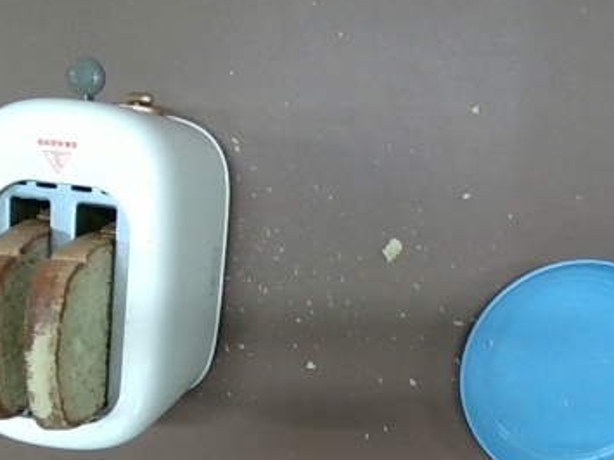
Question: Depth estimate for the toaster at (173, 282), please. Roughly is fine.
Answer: ~437 mm.

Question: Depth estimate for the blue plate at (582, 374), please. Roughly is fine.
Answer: ~543 mm.

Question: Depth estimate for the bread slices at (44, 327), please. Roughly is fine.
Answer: ~354 mm.

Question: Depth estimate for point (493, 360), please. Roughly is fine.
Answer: ~549 mm.

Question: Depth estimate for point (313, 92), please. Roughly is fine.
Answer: ~558 mm.

